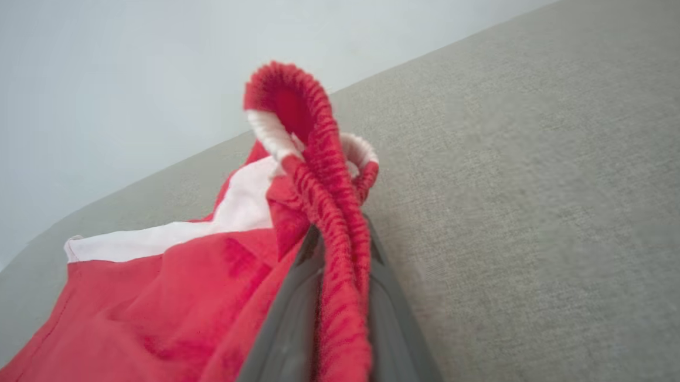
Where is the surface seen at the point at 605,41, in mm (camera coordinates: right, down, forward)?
(205, -116, 213)

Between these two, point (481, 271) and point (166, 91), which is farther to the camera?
point (166, 91)

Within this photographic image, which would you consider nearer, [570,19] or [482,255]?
[482,255]

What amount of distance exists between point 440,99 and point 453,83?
27 millimetres

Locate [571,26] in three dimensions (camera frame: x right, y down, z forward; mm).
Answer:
(208, -149, 252)

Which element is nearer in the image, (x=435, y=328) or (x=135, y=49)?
(x=435, y=328)

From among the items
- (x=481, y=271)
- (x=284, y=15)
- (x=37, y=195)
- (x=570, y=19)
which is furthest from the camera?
(x=37, y=195)

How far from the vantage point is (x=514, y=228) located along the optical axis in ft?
0.430

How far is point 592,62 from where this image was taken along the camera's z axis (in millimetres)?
197

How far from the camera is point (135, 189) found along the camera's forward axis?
0.435 metres

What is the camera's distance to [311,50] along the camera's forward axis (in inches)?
20.09

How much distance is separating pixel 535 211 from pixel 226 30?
21.07 inches

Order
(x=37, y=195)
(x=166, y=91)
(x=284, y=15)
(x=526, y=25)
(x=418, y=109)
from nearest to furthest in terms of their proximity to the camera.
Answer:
(x=418, y=109), (x=526, y=25), (x=284, y=15), (x=166, y=91), (x=37, y=195)

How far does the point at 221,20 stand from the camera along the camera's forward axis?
0.487 metres

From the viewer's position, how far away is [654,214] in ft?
0.361

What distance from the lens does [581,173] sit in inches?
5.39

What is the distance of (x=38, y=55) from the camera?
20.67 inches

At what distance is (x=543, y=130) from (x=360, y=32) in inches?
15.94

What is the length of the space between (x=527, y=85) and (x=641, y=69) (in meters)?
0.067

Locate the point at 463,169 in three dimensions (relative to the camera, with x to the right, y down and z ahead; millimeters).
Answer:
(74, -13, 170)

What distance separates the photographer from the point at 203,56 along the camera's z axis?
0.521 m

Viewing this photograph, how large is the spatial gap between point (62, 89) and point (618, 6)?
0.845 metres

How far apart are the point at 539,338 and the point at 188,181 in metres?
0.369
